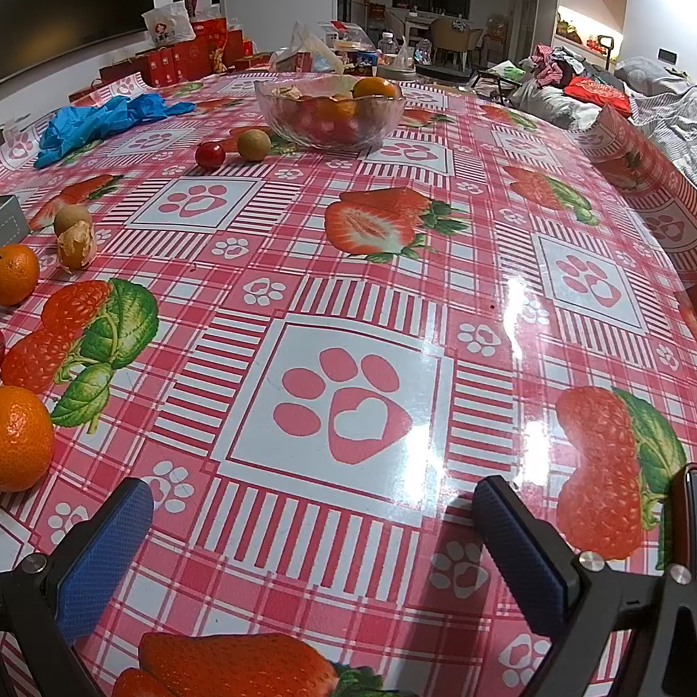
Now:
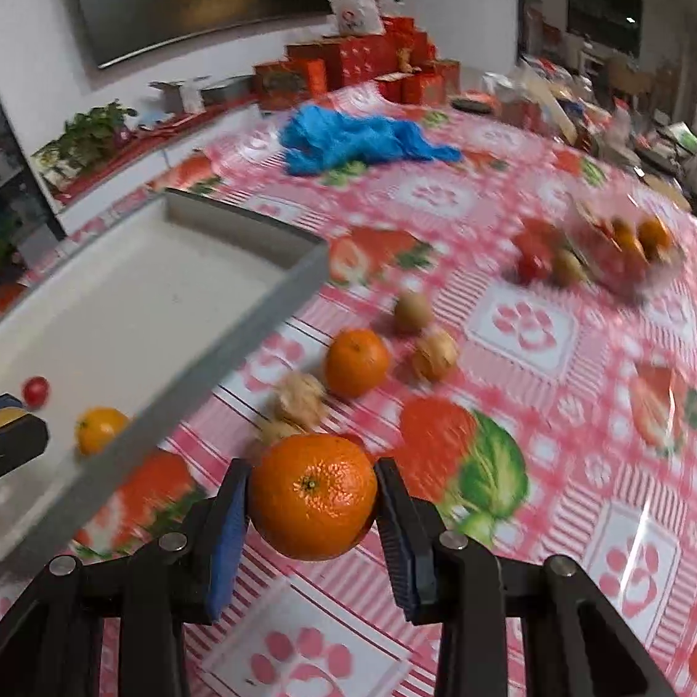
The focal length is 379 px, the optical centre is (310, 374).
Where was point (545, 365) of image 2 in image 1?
[206, 222]
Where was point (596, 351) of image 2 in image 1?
[281, 196]
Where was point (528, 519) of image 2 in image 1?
[156, 360]
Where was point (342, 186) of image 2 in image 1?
[73, 162]
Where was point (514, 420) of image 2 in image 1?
[154, 274]
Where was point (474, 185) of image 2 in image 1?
[195, 122]
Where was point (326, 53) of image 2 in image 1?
[137, 68]
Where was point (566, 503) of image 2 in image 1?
[213, 333]
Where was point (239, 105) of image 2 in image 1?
hidden
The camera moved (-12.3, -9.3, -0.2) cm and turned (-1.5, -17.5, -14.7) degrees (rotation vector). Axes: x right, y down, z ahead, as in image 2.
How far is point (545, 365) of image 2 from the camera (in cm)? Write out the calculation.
In image 1: (206, 222)
Lens distortion: too large to triangulate
Estimated depth ≈ 20.7 cm
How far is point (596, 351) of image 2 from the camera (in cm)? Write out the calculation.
In image 1: (281, 196)
Lens distortion: too large to triangulate
Estimated depth ≈ 20.8 cm
